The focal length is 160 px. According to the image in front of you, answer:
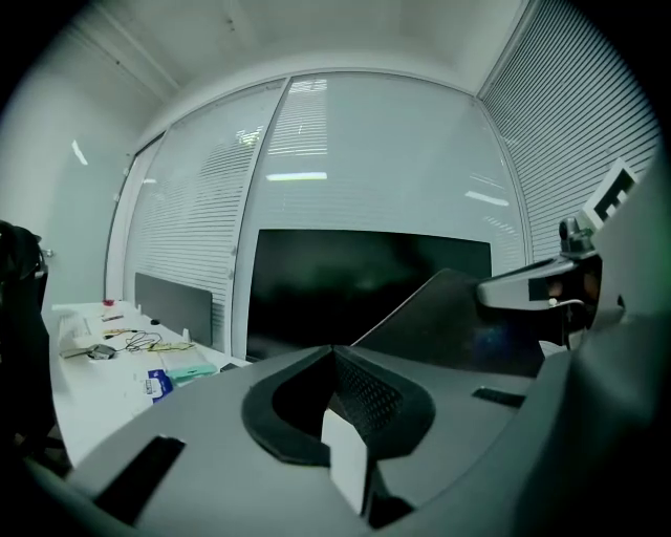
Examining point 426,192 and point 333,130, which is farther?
point 333,130

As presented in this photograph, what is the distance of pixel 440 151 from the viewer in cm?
51.0

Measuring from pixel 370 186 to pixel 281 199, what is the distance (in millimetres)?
337

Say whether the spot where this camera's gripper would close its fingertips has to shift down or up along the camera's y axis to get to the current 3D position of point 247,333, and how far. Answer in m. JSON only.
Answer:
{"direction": "down", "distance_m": 0.110}

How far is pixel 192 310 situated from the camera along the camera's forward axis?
0.520m

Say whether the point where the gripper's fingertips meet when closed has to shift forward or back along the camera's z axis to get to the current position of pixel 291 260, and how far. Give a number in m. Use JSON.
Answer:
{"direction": "forward", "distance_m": 0.258}

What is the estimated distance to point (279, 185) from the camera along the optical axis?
1.851 feet

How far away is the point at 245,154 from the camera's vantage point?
0.606 meters

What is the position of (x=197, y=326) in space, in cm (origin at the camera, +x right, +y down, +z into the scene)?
(-56.7, 23.5, 51.5)

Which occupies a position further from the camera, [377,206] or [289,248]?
[377,206]

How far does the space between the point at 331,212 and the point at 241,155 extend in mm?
577

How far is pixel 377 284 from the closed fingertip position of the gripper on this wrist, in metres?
0.238

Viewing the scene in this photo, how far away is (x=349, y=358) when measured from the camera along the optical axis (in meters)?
0.089

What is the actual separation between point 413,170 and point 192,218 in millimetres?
1026

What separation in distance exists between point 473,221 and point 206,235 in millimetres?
1121

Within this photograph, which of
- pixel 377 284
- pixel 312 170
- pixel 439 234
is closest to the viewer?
pixel 377 284

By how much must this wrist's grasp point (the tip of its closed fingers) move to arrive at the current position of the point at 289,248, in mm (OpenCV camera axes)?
(-115, -108, 263)

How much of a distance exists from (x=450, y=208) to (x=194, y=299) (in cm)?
107.3

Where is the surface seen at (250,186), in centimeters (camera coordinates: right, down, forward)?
(-35.2, -35.4, 57.1)

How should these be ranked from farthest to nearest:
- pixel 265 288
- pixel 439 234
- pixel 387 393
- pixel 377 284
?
pixel 439 234 → pixel 265 288 → pixel 377 284 → pixel 387 393

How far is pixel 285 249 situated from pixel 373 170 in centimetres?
45.2

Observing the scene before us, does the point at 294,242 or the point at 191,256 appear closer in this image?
the point at 294,242

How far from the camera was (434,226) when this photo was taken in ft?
1.627

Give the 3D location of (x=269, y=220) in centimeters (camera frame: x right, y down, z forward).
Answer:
(-24.1, -18.7, 55.6)

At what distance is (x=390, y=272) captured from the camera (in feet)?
1.080

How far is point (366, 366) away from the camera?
7.7 cm

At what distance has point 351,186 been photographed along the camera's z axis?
53.4cm
